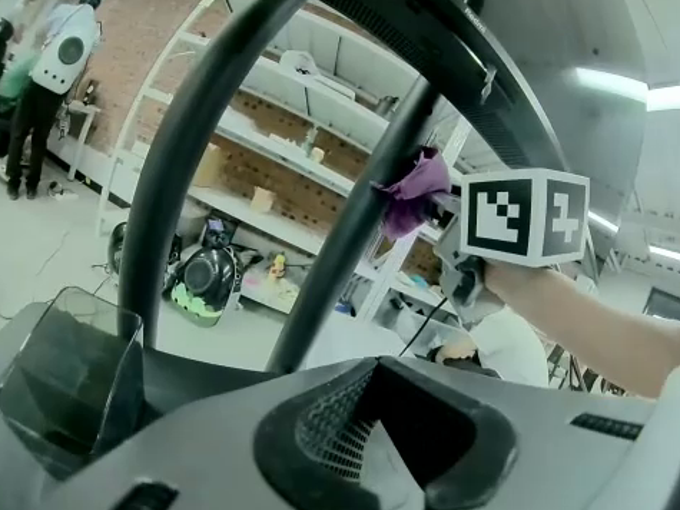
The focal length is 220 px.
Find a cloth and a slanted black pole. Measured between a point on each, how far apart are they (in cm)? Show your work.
Cloth: pixel (428, 179), depth ≈ 22.5 cm
Slanted black pole: pixel (358, 222), depth ≈ 24.5 cm
Gap across the image ≈ 8.9 cm
Depth gap = 24.5 - 22.5 = 2.0 cm
Straight-line distance = √(gap across the image² + depth gap²) = √(8.9² + 2.0²) = 9.1 cm
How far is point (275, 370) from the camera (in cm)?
26.6
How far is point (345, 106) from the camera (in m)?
1.12
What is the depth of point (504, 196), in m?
0.13
